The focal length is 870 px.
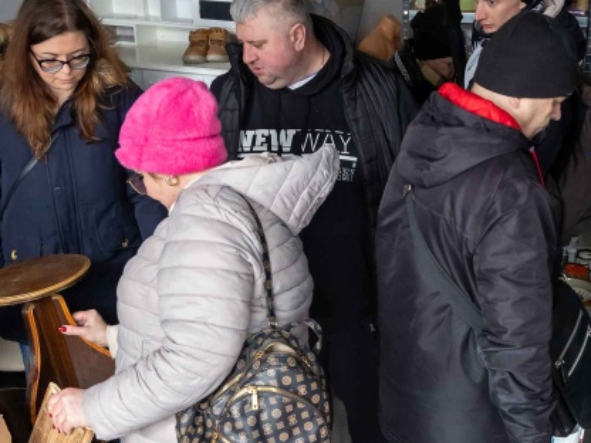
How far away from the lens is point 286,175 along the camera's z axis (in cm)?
154

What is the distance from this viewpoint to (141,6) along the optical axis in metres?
3.72

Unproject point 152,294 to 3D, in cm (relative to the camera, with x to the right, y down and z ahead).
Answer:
(-25, 13, 154)

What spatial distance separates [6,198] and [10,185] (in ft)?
0.14

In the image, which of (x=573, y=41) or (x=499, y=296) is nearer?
(x=499, y=296)

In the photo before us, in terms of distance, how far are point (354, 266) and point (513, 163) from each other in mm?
935

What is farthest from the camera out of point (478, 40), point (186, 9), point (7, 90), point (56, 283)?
point (186, 9)

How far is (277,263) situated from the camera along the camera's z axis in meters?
1.52

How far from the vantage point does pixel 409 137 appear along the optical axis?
1.62 meters

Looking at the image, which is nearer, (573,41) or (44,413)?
(44,413)

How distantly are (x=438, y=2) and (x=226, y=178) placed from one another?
2.26 meters

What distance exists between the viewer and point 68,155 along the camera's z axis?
2288mm

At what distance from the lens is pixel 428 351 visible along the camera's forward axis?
63.9 inches

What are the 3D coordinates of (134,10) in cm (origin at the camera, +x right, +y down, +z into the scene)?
(-66, -88, 374)

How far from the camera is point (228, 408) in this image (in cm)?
146

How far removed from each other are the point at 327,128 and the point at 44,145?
72 centimetres

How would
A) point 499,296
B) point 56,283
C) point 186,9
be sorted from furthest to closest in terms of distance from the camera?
point 186,9
point 56,283
point 499,296

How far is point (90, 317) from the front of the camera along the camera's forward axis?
6.16ft

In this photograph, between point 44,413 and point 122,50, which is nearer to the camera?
point 44,413

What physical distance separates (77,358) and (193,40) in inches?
71.1

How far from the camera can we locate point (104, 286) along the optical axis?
92.9 inches

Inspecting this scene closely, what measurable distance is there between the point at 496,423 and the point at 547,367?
0.19 meters

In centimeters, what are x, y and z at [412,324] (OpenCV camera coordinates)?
(22, 20, 163)
